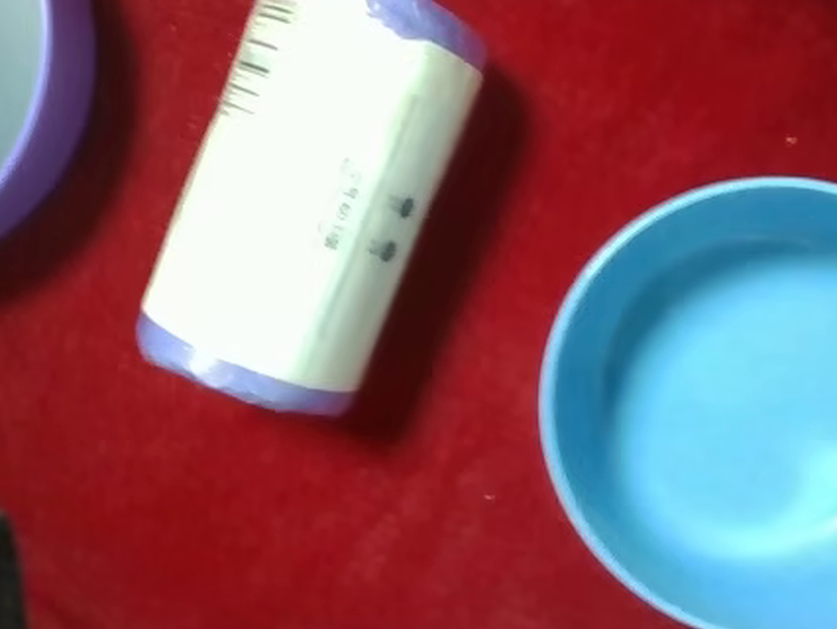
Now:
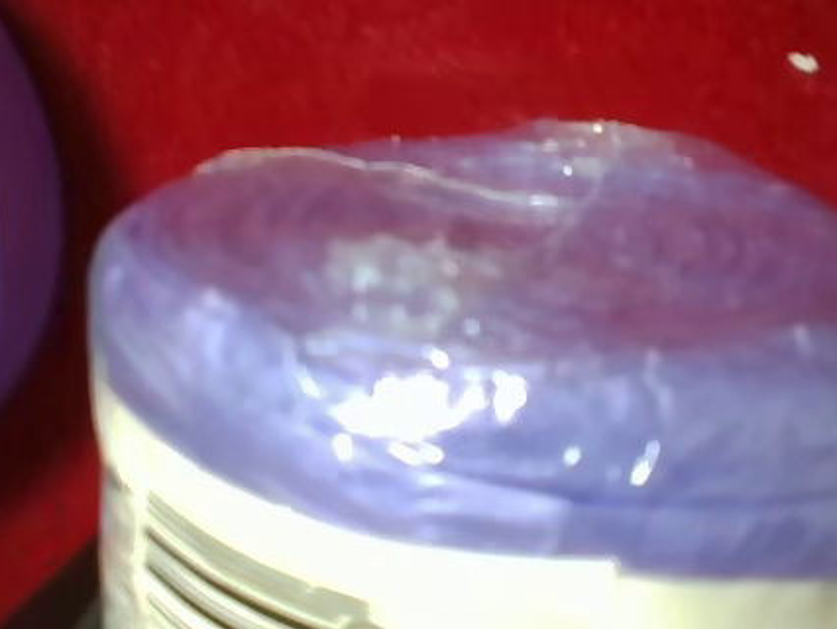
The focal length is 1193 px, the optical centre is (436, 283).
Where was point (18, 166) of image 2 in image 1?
[71, 22]
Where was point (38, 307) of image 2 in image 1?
[70, 128]
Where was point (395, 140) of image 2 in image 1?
hidden
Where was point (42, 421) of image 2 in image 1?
[62, 222]
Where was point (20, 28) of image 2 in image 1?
out of view
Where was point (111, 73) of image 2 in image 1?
out of view
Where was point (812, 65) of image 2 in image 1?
out of view
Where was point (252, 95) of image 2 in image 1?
out of view
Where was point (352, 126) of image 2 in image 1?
hidden
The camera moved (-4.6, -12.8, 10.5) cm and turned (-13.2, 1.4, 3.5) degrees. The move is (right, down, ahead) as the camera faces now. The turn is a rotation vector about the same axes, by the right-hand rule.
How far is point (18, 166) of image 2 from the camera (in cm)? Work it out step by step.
Same point in image 1: (71, 22)
Lens distortion: small
Without the rotation = (71, 22) rotated by (13.2, -1.4, -3.5) degrees = (-18, -264)
Shift in y = -264 − 166 = -430 px
Pixels from centre = -264 − 283 = -547 px
Depth = (focal length × move down − pixels from centre × move ahead) ÷ shift = (1193 × (-12.8) − (-547) × 10.5) ÷ (-430) = (-15270.4 − (-5743.5)) ÷ (-430) = -9526.9 ÷ (-430) = 22.2 cm
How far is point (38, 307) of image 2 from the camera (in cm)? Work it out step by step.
Same point in image 1: (70, 128)
Lens distortion: small
Without the rotation = (70, 128) rotated by (13.2, -1.4, -3.5) degrees = (-2, -142)
Shift in y = -142 − 307 = -449 px
Pixels from centre = -142 − 283 = -425 px
Depth = (focal length × move down − pixels from centre × move ahead) ÷ shift = (1193 × (-12.8) − (-425) × 10.5) ÷ (-449) = (-15270.4 − (-4462.5)) ÷ (-449) = -10807.9 ÷ (-449) = 24.1 cm
